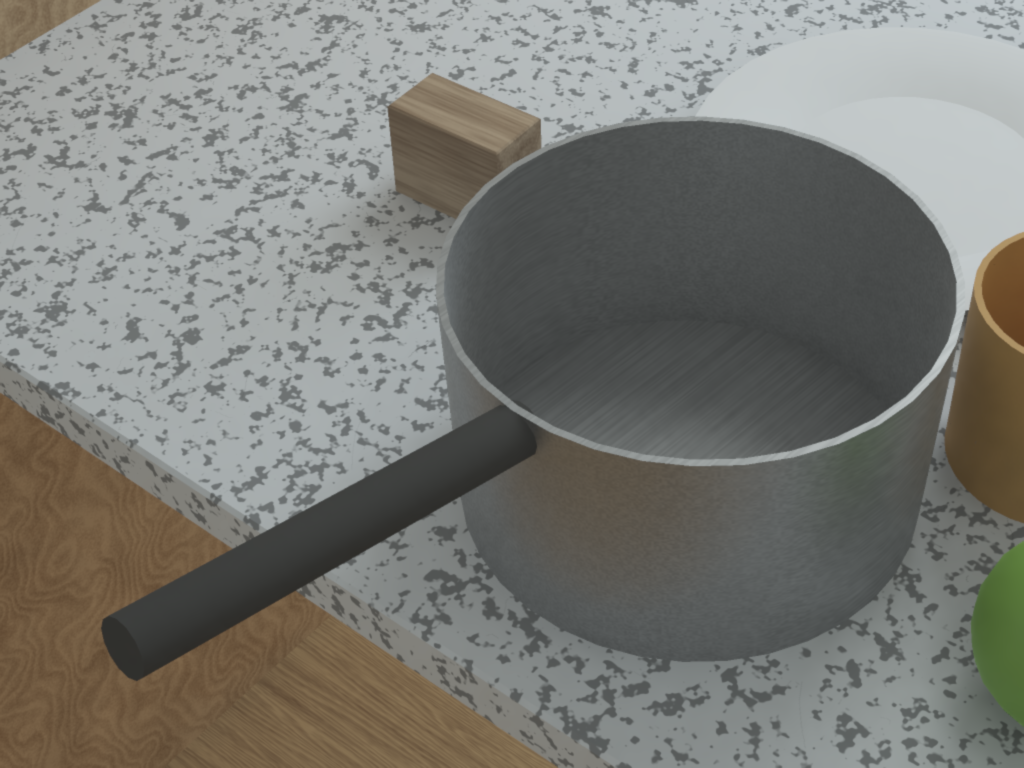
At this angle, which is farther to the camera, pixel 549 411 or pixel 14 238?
pixel 14 238

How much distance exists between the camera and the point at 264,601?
56.7 centimetres

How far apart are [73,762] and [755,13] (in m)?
0.763

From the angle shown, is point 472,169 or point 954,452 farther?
point 472,169

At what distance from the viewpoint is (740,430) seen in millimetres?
780

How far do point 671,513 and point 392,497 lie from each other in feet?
0.339

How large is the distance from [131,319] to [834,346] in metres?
0.327

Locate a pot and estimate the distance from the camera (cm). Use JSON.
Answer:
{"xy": [655, 352], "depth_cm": 81.7}

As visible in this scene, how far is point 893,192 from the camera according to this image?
72.4 cm

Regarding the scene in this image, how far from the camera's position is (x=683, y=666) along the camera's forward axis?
0.698 m

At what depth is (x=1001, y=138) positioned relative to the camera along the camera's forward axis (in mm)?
920

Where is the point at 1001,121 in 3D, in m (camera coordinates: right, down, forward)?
(0.252, -0.135, 0.930)

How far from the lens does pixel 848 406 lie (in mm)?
788

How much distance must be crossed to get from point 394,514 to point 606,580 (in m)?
0.111

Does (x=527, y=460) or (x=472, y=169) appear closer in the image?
(x=527, y=460)

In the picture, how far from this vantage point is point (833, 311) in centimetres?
79.1

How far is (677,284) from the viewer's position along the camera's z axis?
0.817 m

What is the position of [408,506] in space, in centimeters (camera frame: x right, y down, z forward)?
(-3.5, 4.1, 60.2)
